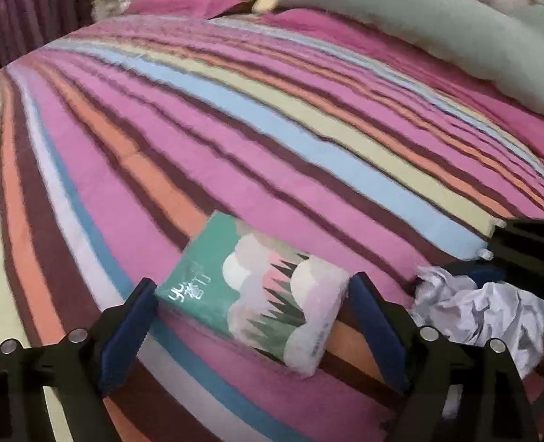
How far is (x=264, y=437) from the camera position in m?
0.083

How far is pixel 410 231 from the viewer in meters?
0.156

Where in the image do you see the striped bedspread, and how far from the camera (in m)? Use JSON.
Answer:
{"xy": [208, 123], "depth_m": 0.206}

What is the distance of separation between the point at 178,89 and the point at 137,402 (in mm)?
268

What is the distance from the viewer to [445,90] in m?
0.345

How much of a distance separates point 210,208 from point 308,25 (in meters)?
0.497

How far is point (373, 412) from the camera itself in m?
0.091

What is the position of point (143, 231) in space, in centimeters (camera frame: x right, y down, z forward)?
(-7.0, 0.6, 13.6)

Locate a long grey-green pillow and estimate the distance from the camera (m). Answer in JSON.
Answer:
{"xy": [429, 21], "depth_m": 0.304}

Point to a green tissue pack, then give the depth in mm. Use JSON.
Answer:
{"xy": [253, 293], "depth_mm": 102}

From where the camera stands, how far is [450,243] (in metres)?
0.153

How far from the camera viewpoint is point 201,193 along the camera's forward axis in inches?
6.25

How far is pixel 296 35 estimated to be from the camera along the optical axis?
1.395 ft

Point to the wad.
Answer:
[482,313]

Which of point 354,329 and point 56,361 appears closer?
point 56,361

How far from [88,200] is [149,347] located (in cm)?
10.4

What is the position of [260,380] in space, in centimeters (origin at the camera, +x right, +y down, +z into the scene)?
(-0.4, 6.6, 9.9)

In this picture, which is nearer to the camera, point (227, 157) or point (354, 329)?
point (354, 329)

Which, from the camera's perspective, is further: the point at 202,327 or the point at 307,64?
the point at 307,64

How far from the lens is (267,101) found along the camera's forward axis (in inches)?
9.36

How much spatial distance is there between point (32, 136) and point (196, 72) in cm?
20.2
